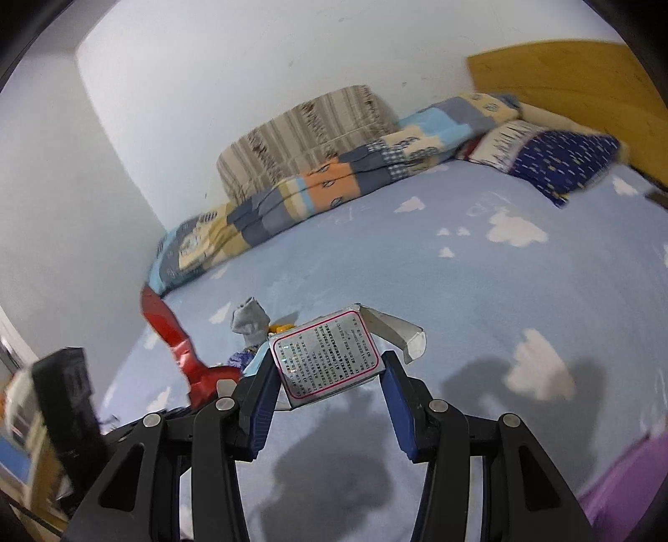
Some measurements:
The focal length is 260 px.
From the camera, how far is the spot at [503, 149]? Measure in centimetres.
56.1 cm
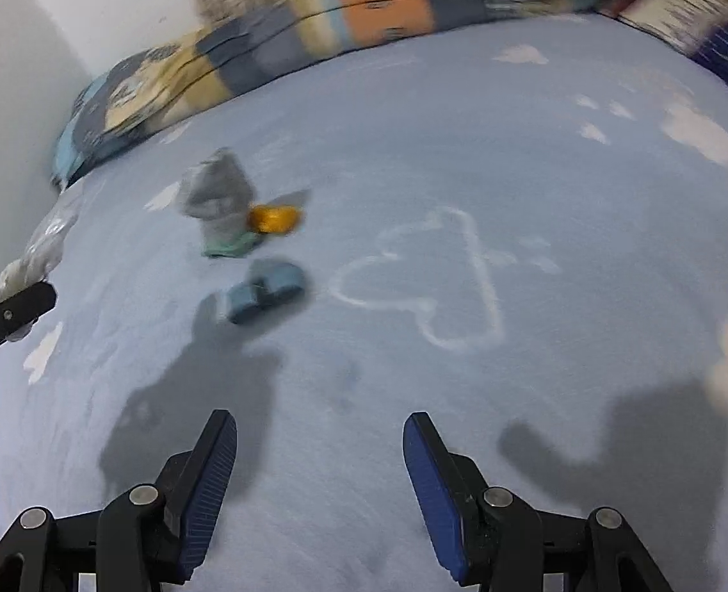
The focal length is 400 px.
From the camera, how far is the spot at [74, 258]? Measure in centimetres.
53.1 cm
